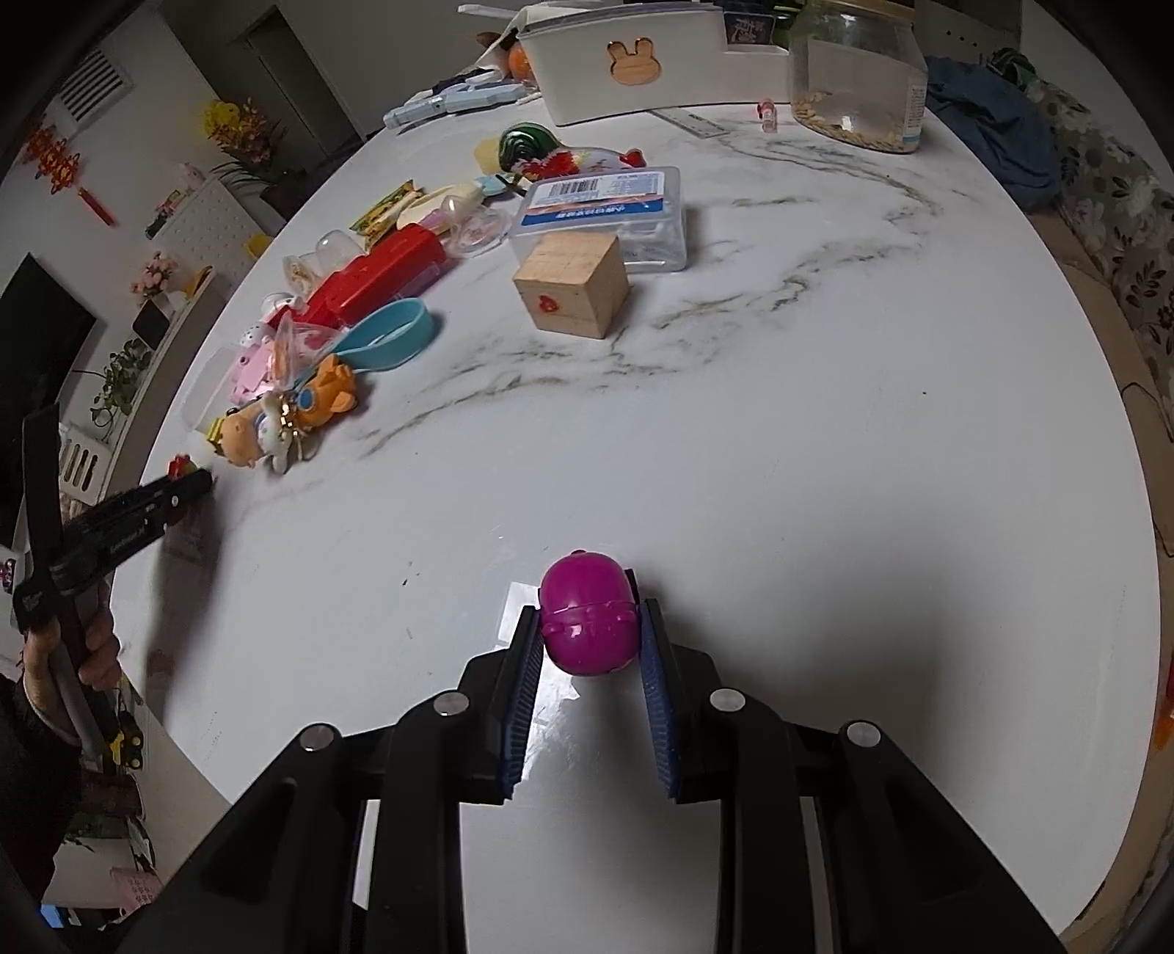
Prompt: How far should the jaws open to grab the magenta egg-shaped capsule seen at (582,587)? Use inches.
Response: Approximately 1.0 in.

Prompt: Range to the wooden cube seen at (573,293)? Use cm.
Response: The depth is 16.7 cm.

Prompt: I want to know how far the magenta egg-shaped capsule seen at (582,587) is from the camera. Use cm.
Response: Looks like 11.3 cm.

